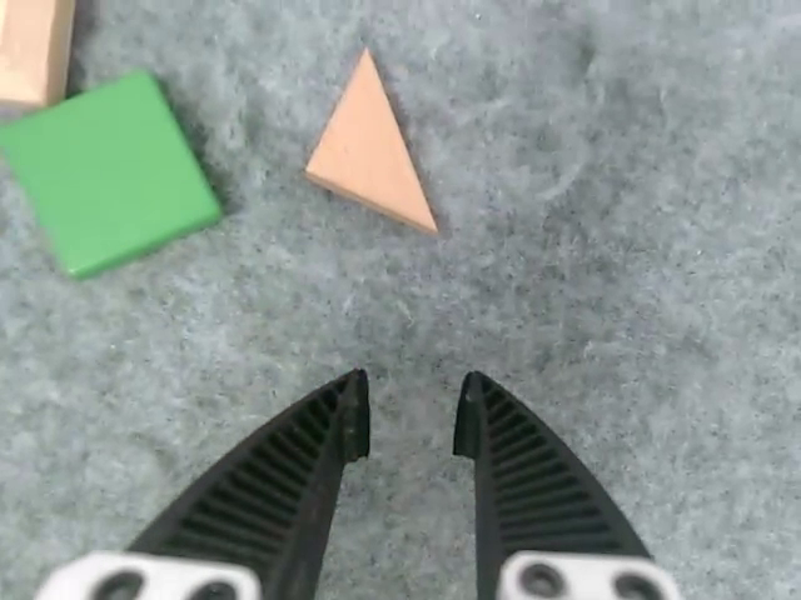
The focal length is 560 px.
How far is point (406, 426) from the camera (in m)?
0.144
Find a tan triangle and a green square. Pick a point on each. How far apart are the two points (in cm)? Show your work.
Tan triangle: pixel (369, 150), depth ≈ 13.7 cm
Green square: pixel (107, 170), depth ≈ 12.3 cm
Difference in the image plane ≈ 5.7 cm
Depth difference = 13.7 - 12.3 = 1.4 cm
Straight-line distance = sqrt(difference in the image plane^2 + depth difference^2) = sqrt(5.7^2 + 1.4^2) = 5.9 cm
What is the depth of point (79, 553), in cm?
13.2
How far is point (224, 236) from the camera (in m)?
0.138
